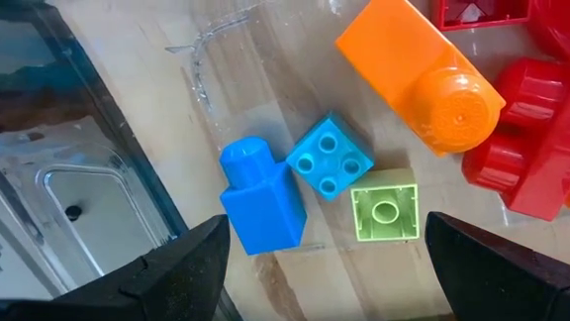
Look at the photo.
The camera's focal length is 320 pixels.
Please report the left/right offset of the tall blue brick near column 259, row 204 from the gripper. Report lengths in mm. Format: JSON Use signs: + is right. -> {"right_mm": -34}
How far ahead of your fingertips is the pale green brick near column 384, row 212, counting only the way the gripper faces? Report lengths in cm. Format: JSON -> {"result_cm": 5.5}
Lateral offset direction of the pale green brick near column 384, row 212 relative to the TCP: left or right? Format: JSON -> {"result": "right"}
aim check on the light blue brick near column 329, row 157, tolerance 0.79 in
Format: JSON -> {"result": true}
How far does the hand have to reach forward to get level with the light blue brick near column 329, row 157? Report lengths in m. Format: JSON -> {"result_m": 0.058}
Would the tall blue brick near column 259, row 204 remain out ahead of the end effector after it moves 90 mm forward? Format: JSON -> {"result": false}
